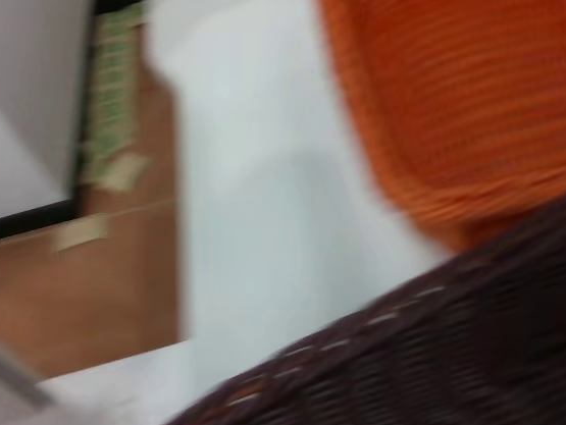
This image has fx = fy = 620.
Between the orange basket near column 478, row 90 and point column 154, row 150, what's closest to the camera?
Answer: the orange basket near column 478, row 90
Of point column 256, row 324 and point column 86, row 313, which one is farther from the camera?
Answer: point column 86, row 313
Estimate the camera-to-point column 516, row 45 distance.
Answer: about 42.6 cm
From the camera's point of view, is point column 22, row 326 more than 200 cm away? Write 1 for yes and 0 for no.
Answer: 0
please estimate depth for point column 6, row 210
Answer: about 148.9 cm
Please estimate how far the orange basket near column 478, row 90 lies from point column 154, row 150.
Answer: about 119.0 cm
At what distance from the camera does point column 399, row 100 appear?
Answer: about 41.9 cm
